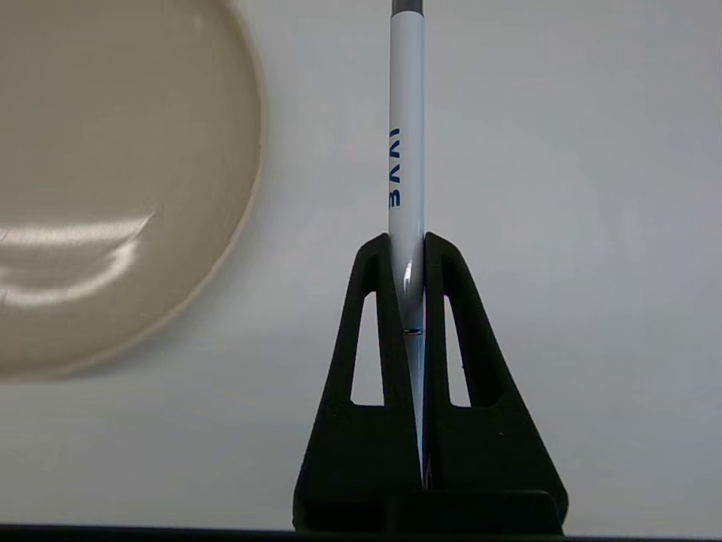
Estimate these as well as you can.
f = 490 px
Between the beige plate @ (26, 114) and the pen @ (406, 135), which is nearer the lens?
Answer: The pen
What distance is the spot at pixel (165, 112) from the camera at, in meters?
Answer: 0.265 meters
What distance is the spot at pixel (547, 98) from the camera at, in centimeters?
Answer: 30.2 centimeters
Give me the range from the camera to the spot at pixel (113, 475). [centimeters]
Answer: 24.8 centimeters
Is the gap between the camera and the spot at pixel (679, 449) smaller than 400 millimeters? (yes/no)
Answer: Yes
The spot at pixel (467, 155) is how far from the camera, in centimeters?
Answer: 29.1 centimeters
